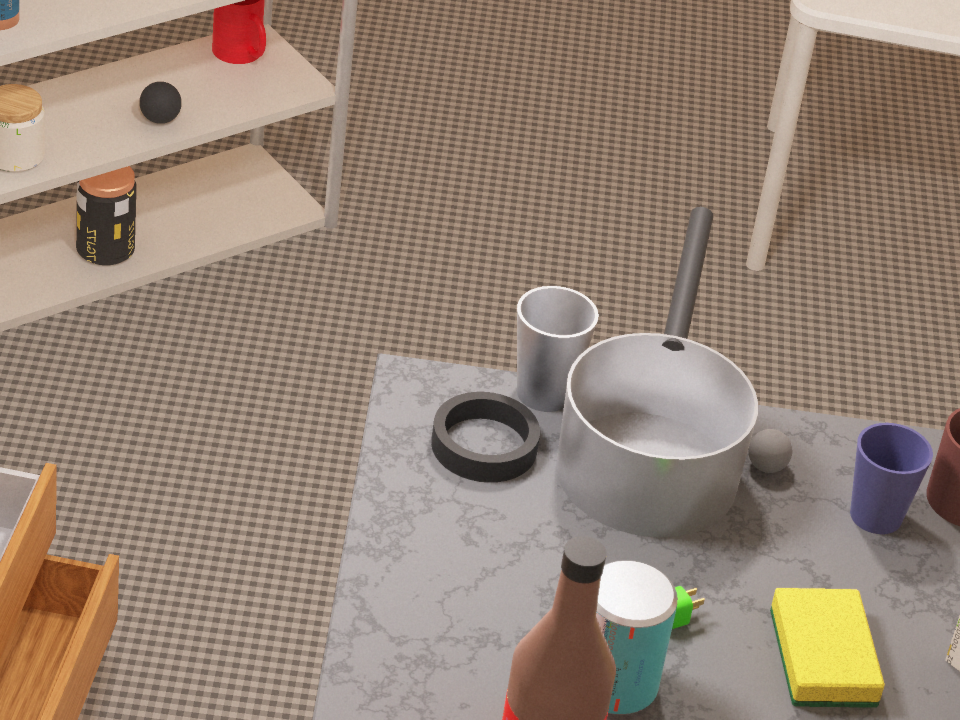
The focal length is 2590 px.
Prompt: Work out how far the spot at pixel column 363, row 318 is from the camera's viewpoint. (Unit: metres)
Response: 3.70 m

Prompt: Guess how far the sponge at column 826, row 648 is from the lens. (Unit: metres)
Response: 2.15 m

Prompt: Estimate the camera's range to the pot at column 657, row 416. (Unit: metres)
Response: 2.39 m

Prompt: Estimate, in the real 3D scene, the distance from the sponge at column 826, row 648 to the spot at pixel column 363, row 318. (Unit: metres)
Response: 1.64 m

